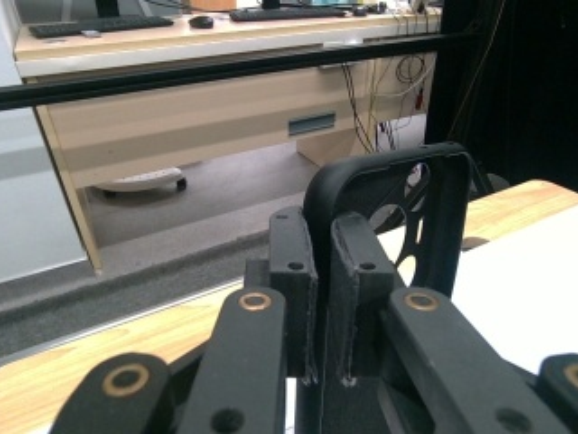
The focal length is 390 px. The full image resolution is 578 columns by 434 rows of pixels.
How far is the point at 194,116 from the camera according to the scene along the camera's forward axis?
4.304ft

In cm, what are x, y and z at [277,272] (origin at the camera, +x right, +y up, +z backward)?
(-0.2, -1.1, -7.9)

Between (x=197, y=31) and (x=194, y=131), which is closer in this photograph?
(x=197, y=31)

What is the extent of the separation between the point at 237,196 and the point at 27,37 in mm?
986

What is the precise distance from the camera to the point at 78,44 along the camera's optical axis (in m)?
1.064

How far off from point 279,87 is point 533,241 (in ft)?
3.607

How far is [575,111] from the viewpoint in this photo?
131.7 cm

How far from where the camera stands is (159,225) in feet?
5.340

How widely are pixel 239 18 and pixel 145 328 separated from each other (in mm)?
1311

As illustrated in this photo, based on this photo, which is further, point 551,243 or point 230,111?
point 230,111

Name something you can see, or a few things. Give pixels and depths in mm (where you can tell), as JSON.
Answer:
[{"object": "case", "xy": [434, 217]}, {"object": "wooden desk", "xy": [190, 109], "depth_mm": 1292}]

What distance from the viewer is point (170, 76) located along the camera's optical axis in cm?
89.4

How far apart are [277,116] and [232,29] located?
1.124 ft

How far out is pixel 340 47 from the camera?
107.7cm

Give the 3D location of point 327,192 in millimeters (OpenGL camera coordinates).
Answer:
(10, 7, -105)

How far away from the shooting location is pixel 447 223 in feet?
0.552

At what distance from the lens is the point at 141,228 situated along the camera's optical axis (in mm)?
1611

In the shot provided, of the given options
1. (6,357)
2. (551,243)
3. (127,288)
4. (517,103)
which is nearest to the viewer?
(551,243)
